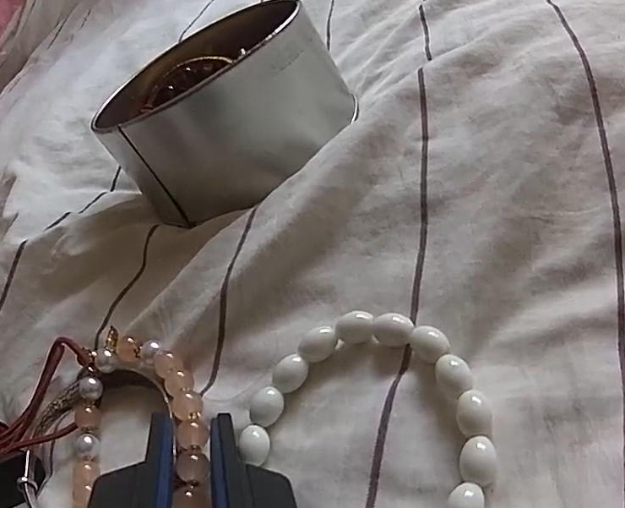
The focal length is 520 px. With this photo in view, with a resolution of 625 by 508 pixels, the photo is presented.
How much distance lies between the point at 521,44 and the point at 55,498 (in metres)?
0.20

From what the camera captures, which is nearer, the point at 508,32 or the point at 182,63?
the point at 508,32

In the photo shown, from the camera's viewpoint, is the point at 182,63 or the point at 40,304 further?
the point at 182,63

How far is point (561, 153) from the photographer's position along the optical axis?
128 millimetres

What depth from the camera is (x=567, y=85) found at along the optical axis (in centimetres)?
13.5

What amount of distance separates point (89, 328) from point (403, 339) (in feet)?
0.36

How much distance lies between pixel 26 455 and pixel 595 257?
0.17 metres

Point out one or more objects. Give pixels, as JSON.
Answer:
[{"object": "white bead bracelet", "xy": [469, 413]}, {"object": "pink bead bracelet", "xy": [182, 390]}]

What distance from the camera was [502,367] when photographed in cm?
10.8

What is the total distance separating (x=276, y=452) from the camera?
4.45 inches

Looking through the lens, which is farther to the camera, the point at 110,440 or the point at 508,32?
the point at 508,32

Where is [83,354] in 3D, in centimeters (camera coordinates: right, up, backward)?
(-7.2, -3.2, -15.1)

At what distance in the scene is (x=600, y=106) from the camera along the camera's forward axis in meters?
0.13

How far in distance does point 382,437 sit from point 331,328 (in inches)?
1.25

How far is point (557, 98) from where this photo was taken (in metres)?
0.14

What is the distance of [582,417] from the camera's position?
0.304ft

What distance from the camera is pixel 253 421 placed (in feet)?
0.39

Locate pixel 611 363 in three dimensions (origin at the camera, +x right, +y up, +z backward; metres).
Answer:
(0.066, -0.021, -0.097)
